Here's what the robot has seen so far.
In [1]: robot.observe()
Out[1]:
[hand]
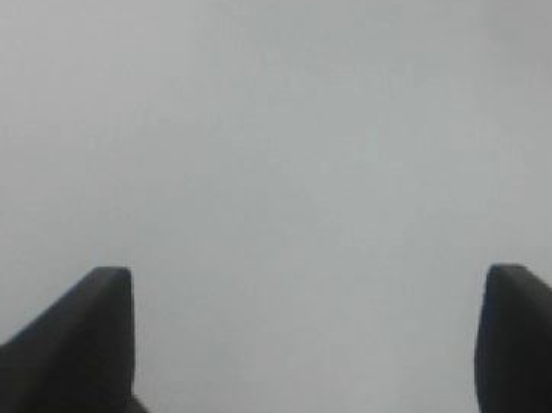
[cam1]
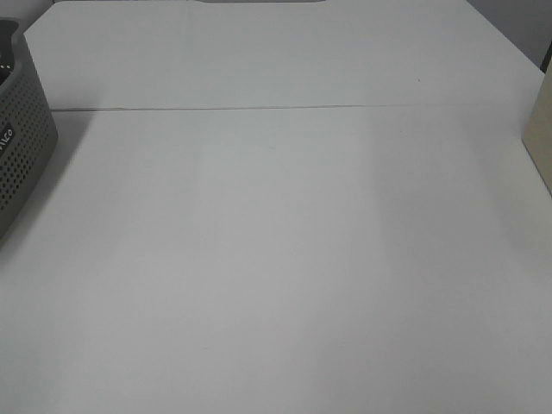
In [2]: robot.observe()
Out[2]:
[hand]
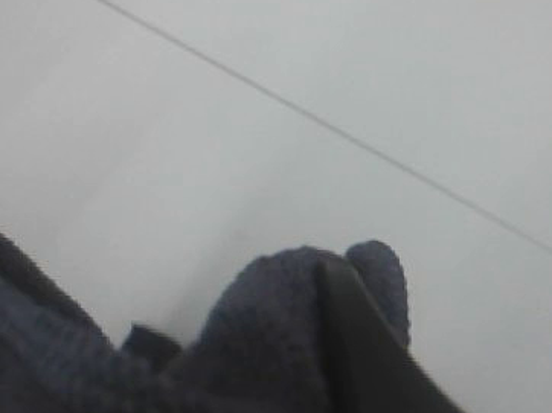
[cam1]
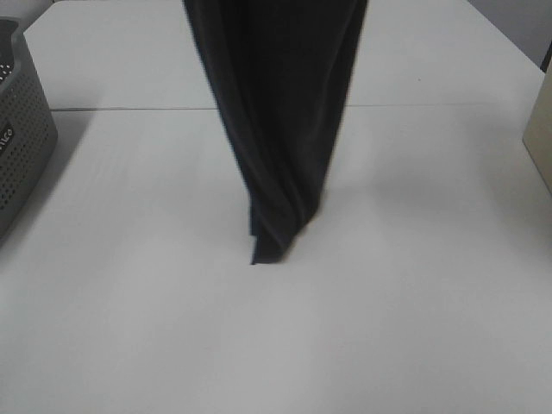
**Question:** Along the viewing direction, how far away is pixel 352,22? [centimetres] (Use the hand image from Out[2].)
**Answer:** Close to 68.1 centimeters.

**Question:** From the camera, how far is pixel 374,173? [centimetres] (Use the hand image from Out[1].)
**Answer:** Maybe 39.3 centimeters.

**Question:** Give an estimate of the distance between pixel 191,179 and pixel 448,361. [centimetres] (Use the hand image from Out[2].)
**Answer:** About 23.7 centimeters.

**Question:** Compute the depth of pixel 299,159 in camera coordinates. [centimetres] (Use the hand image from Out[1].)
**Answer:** Maybe 39.7 centimeters.

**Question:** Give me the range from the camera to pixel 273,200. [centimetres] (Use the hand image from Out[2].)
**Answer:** Close to 60.4 centimeters.

